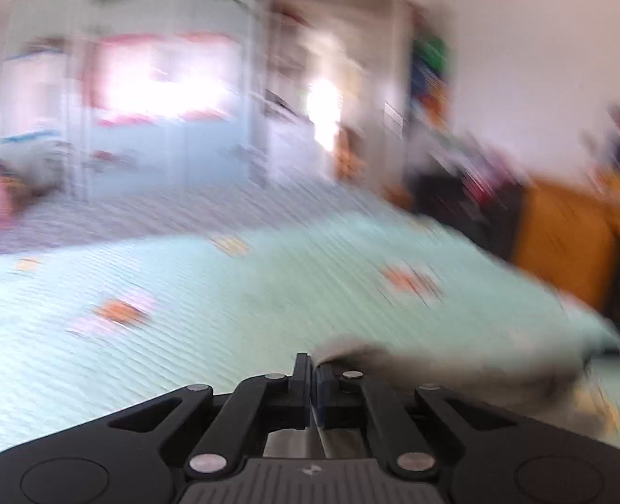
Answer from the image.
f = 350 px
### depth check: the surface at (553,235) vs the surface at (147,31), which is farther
surface at (147,31)

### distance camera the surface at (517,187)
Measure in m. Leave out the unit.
1.55

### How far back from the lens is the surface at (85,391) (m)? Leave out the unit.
0.35

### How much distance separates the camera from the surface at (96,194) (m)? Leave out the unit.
2.10

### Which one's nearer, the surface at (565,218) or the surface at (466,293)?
surface at (466,293)

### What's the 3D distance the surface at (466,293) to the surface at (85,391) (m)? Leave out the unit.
0.67

